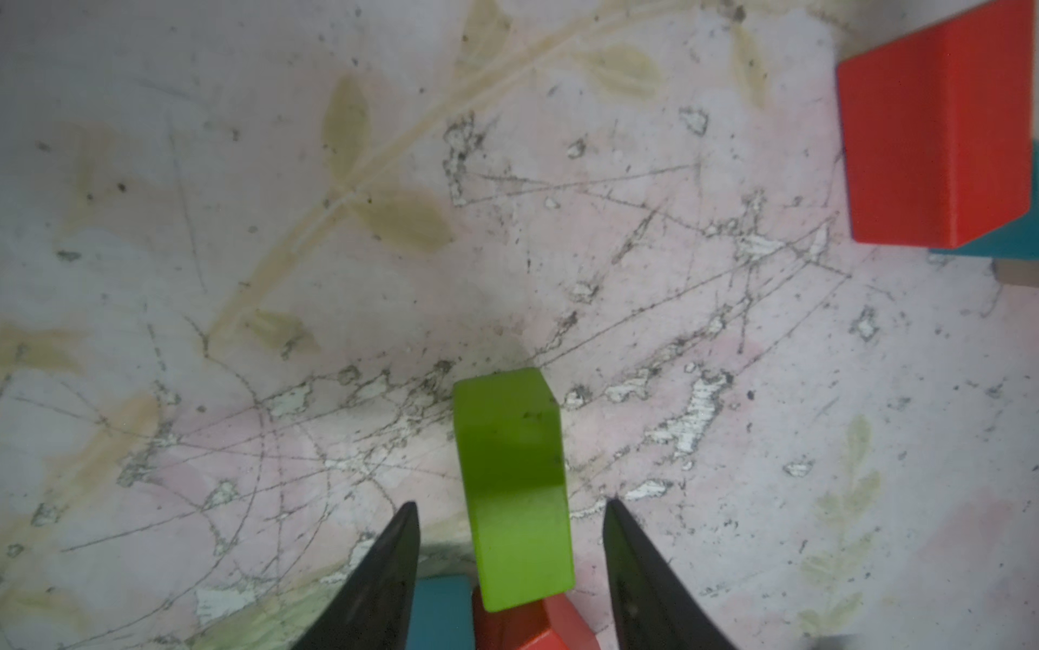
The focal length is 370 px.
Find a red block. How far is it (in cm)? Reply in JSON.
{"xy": [936, 96], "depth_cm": 10.2}
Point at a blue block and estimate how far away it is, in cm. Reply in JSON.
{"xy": [441, 605], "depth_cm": 13.0}
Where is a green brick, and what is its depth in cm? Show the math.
Location: (506, 409)
Endpoints: (466, 497), (565, 481)
Size in the image = √((565 − 466)² + (497 − 481)²) = 100 px
Real size ≈ 2.8 cm
Distance from the camera = focal length × real size / size in the image = 370 × 2.8 / 100 = 10.4 cm
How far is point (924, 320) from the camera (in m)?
0.154
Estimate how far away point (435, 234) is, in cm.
11.3
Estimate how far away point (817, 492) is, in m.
0.167
